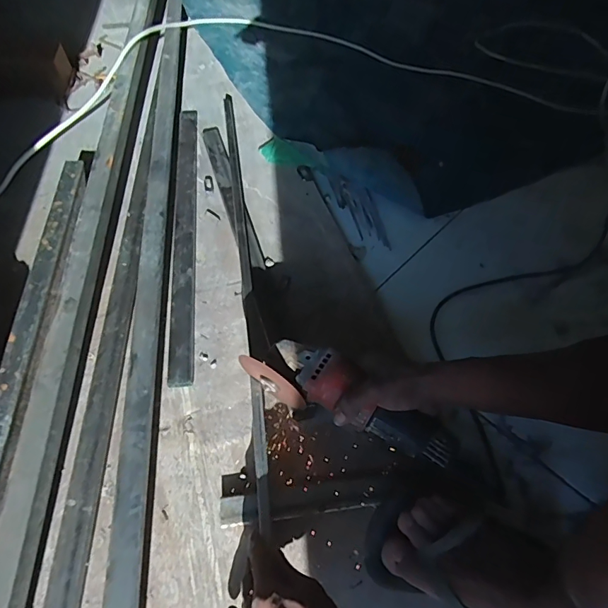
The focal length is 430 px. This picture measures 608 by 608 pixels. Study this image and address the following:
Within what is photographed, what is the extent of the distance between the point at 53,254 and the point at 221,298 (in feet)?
0.887

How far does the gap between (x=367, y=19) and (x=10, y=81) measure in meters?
0.962

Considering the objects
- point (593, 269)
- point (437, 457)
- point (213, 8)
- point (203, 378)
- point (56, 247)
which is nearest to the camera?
point (437, 457)

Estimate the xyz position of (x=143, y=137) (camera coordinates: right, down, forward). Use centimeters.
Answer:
(-32.5, -33.7, 87.9)

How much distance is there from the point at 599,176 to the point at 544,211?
24.0 centimetres

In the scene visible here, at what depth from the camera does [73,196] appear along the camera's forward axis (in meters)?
0.761

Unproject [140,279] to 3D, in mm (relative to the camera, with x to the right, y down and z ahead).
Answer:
(-243, -36, 644)

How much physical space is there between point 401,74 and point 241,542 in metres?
1.065

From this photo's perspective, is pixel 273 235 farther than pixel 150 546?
Yes

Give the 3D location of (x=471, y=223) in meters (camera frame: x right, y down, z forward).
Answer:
(0.309, -0.150, 0.804)

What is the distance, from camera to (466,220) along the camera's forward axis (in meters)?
0.808

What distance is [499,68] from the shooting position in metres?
1.133

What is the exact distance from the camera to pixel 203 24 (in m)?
1.072

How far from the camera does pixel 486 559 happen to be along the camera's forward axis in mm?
438

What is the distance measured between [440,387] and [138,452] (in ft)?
1.184

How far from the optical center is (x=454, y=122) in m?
1.072

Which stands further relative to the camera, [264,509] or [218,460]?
[218,460]

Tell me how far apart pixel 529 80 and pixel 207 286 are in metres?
1.010

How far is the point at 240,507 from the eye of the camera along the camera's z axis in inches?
20.29

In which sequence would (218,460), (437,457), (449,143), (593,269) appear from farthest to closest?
(449,143)
(593,269)
(218,460)
(437,457)

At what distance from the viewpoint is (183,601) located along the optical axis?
0.480m

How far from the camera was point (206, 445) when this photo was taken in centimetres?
57.1

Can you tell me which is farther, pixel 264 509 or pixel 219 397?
pixel 219 397
